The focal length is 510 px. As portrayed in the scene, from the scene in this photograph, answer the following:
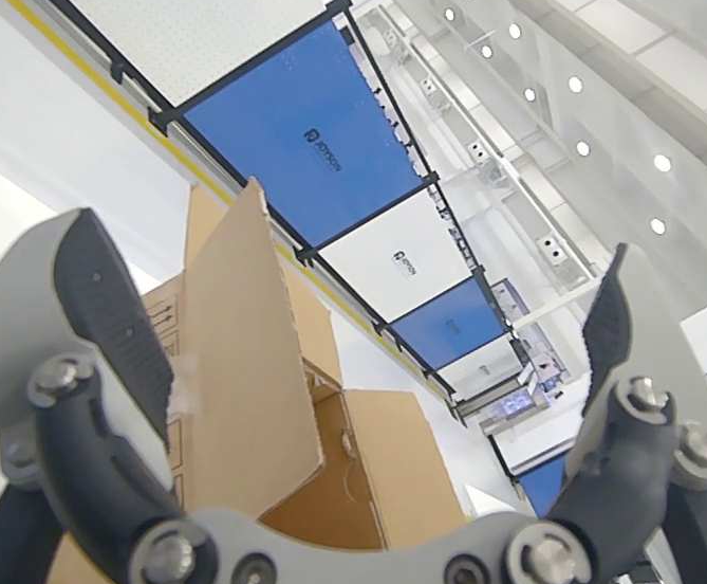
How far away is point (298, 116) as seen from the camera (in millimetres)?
2826

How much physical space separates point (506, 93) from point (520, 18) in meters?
1.40

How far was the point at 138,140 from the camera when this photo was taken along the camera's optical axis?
2333 millimetres

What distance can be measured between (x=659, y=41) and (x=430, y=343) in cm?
645.6

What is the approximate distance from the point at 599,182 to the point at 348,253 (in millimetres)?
6970

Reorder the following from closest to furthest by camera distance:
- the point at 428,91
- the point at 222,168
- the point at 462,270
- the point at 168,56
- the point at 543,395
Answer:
the point at 168,56, the point at 222,168, the point at 462,270, the point at 543,395, the point at 428,91

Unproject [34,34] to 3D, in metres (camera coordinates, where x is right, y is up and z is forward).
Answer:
(-1.304, 1.038, 1.897)

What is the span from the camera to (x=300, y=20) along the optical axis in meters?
2.37

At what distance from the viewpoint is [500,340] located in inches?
235.54

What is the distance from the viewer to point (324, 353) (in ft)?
2.20

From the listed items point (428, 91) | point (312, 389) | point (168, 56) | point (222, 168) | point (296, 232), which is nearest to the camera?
point (312, 389)

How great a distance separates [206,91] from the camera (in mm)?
2532

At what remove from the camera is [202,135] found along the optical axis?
2.75 m

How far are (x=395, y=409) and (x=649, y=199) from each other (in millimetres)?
9707

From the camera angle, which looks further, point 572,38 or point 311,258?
point 572,38

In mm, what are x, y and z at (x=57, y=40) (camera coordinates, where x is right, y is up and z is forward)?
(-1293, 1084, 2040)

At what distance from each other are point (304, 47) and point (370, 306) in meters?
2.58

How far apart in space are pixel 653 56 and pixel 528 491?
6.92 m

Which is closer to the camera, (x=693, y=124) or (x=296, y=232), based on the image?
(x=296, y=232)

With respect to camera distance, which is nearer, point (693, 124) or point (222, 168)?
point (222, 168)

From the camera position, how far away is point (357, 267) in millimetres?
4106

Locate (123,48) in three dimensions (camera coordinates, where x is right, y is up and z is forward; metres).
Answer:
(-1.091, 1.143, 2.231)

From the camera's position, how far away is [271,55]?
97.72 inches
